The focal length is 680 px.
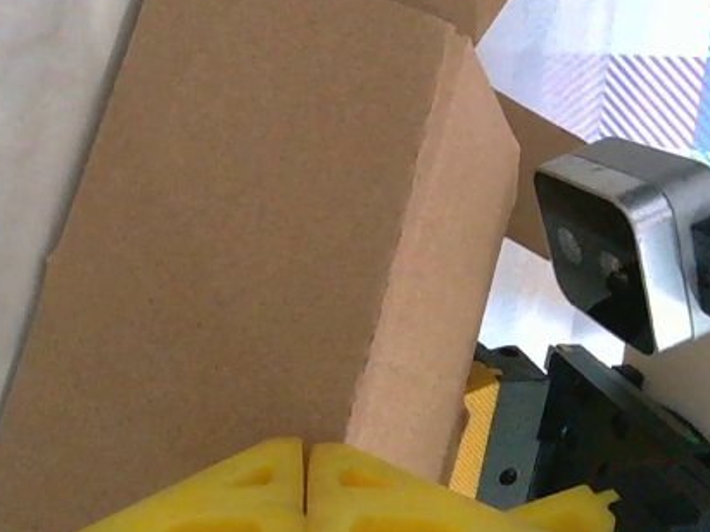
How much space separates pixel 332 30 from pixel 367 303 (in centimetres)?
4.3

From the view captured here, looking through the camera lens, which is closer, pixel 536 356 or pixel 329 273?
pixel 329 273

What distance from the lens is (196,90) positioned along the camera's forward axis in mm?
105

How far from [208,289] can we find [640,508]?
4.15 inches

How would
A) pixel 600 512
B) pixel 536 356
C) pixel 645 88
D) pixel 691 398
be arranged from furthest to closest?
1. pixel 645 88
2. pixel 536 356
3. pixel 691 398
4. pixel 600 512

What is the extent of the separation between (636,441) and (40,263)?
0.145 m

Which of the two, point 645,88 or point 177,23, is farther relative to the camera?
point 645,88

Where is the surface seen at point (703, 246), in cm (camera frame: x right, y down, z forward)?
(7.2, -0.4, 14.7)

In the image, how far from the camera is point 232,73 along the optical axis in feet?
0.345

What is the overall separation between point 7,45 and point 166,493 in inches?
2.49

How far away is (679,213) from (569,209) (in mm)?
26

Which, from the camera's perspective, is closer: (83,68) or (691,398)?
(83,68)

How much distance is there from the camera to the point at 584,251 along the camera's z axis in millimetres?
168

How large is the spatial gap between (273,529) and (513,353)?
0.519 ft

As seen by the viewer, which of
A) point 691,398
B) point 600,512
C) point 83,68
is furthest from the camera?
point 691,398

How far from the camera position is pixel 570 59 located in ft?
1.474

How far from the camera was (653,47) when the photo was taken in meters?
0.660

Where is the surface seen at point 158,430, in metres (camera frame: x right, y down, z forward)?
(-0.029, 0.024, 0.099)

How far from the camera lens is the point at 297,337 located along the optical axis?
0.101m

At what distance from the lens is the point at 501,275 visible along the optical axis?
0.372 metres

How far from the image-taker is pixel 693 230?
0.483ft

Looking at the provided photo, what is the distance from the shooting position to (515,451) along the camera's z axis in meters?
0.199

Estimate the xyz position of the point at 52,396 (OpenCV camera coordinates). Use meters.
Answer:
(-0.046, 0.020, 0.100)
